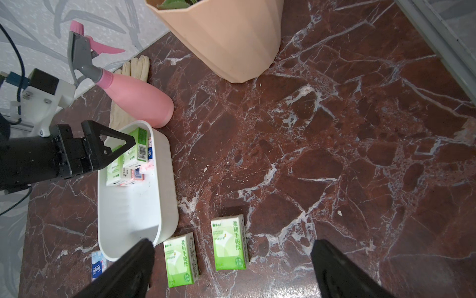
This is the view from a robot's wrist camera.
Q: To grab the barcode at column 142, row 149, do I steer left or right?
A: Left
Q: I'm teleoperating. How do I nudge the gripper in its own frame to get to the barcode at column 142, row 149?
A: Left 0.195 m / down 0.072 m / forward 0.258 m
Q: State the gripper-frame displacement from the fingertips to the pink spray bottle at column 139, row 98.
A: Left 0.194 m / up 0.023 m / forward 0.286 m
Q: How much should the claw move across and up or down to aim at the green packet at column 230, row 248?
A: Left 0.005 m / down 0.167 m
